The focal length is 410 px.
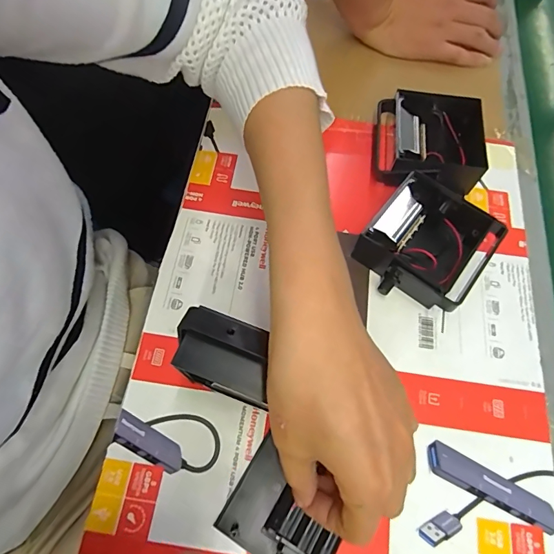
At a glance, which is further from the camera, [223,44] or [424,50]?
[424,50]

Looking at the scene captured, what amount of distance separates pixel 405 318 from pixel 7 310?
11.10 inches

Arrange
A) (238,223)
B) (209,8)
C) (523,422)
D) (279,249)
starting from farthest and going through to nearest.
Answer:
(238,223), (523,422), (209,8), (279,249)

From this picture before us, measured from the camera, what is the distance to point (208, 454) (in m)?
0.297

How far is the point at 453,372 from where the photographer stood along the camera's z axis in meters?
0.327

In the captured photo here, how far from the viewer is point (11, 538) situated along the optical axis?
1.036 feet

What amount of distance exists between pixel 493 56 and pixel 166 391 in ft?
1.634

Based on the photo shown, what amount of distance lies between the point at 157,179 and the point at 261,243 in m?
0.856

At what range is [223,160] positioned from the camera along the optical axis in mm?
405

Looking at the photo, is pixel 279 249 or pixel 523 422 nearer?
pixel 279 249

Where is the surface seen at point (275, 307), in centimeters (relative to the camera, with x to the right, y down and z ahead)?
(-0.1, 1.5, 20.1)

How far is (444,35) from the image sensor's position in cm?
45.3

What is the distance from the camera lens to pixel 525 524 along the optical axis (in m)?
0.284

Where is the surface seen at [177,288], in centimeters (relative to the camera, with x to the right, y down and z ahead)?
(-8.3, 0.9, 34.6)

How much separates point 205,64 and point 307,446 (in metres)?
0.234

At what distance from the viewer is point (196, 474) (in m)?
0.292

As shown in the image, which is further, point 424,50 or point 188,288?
point 424,50

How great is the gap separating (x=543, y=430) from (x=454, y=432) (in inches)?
2.67

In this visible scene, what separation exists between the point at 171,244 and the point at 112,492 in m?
0.195

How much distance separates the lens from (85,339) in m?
0.353

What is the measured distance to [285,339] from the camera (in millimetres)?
196

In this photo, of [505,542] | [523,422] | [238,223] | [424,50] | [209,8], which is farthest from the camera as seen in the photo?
[424,50]

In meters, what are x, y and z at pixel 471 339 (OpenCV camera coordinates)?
(0.159, 0.052, 0.339)
